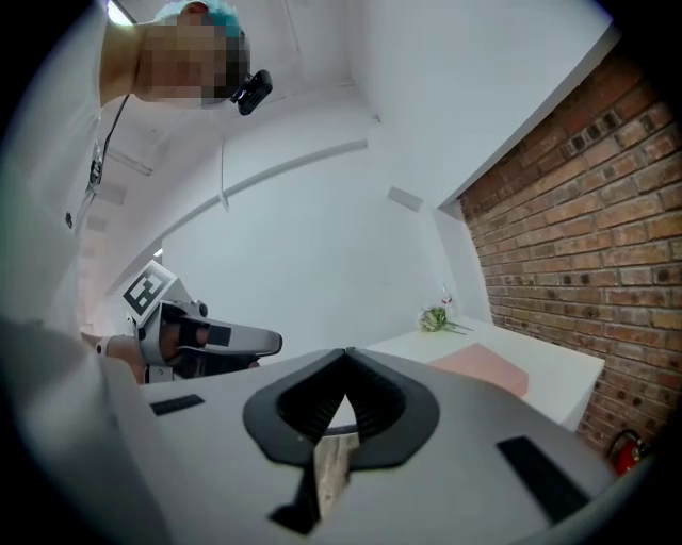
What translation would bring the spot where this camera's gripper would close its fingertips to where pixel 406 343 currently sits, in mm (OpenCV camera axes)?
(324, 330, 648)

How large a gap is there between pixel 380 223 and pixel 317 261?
0.488 m

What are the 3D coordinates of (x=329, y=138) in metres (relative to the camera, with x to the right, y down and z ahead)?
(-0.113, -1.006, 1.057)

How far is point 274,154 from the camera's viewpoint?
1.073 meters

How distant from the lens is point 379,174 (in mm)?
1063

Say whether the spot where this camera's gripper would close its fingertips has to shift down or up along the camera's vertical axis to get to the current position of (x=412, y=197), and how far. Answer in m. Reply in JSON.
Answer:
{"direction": "up", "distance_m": 0.493}

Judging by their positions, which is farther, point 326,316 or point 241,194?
point 241,194

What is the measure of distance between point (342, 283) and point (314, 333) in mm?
368

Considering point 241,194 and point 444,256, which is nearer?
point 444,256

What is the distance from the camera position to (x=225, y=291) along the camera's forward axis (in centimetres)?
105.5

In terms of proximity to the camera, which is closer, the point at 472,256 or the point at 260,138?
the point at 472,256

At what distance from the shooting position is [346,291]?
0.999 meters

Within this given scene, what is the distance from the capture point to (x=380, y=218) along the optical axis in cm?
103.6

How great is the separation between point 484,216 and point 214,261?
5.964ft

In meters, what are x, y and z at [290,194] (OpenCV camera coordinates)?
(-0.394, -0.542, 1.089)

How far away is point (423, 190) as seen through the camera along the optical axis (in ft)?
2.909

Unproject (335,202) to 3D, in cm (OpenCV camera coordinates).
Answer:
(-6.4, -45.1, 106.5)

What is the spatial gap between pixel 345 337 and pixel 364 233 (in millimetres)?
676

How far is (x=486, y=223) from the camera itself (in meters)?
0.669

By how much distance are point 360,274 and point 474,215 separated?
0.757 m

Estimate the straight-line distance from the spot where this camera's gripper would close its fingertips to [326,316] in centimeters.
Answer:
92.4

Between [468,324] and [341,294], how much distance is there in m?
0.727

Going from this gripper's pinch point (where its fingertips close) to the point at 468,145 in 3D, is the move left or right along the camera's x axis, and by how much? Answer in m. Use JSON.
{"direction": "right", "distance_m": 0.500}

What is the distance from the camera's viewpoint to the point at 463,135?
0.452m

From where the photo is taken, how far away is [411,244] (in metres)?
1.003
